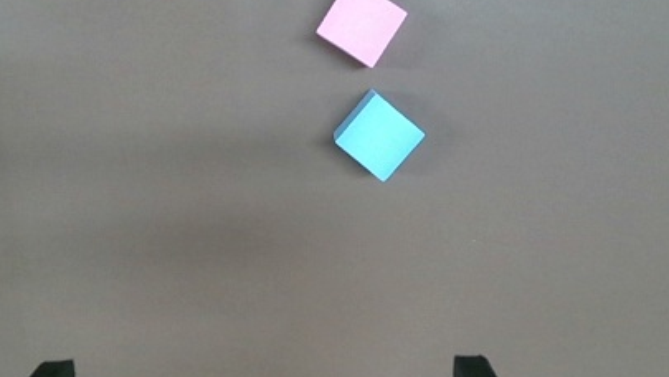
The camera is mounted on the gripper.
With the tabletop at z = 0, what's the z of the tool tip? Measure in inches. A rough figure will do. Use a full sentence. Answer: To bring its tips level with the tabletop, the hand must descend 19 inches.
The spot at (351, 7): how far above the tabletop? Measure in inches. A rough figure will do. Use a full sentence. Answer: The spot at (351, 7) is 2 inches above the tabletop.
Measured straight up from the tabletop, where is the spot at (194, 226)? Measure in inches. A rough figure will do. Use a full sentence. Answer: Measured up from the tabletop, the spot at (194, 226) is at 0 inches.
